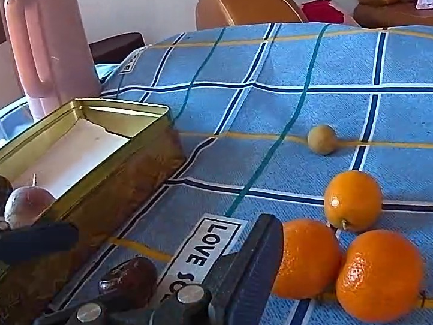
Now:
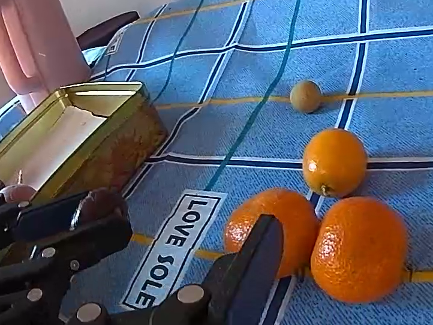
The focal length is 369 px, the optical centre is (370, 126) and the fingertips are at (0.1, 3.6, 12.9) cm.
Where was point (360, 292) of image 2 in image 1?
[380, 312]
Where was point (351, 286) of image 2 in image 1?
[373, 307]
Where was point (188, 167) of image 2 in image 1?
[207, 193]
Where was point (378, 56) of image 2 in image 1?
[389, 108]
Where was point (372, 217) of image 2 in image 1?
[392, 247]
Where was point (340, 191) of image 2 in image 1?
[358, 227]
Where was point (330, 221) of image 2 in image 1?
[355, 249]
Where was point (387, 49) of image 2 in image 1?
[397, 102]
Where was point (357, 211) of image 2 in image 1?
[379, 240]
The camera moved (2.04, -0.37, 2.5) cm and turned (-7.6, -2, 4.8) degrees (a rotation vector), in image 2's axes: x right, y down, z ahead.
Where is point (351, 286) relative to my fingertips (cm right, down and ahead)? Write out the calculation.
In image 1: (373, 307)
Lens distortion: significant, but it mostly cancels in the depth
Without the rotation = (373, 307) rotated by (7.6, 2, -4.8) degrees = (398, 249)
Parallax in x = 398 - 351 = 47 px
Pixels from centre = 398 - 370 = 28 px
Depth = (focal length * move right - pixels from centre * move ahead) / parallax = (369 * 2.04 - 28 * 2.5) / 47 = (752.76 - 70) / 47 = 682.76 / 47 = 14.5 cm
Right of the camera ~ -0.8 cm
Down from the camera ~ 6.8 cm
From the fingertips = (right, down, depth) - fingertips = (-0.8, 6.8, 14.5) - (0.1, 3.6, 12.9) = (-0.9, 3.2, 1.6) cm
Is that point where the fingertips would close? no
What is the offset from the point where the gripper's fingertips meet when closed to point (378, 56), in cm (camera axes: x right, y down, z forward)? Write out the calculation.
In image 1: (389, 108)
Lens distortion: small
Without the rotation = (389, 108) rotated by (7.6, 2, -4.8) degrees = (399, 56)
Parallax in x = 399 - 378 = 21 px
Pixels from centre = 399 - 370 = 29 px
Depth = (focal length * move right - pixels from centre * move ahead) / parallax = (369 * 2.04 - 29 * 2.5) / 21 = (752.76 - 72.5) / 21 = 680.26 / 21 = 32.4 cm
Right of the camera = (x - centre x) * depth / focal length = (378 - 370) * 32.4 / 369 = 0.7 cm
Down from the camera = (y - centre y) * depth / focal length = (56 - 126) * 32.4 / 369 = -6.1 cm
From the fingertips = (right, down, depth) - fingertips = (0.7, -6.1, 32.4) - (0.1, 3.6, 12.9) = (0.6, -9.7, 19.5) cm
Is that point where the fingertips would close? no
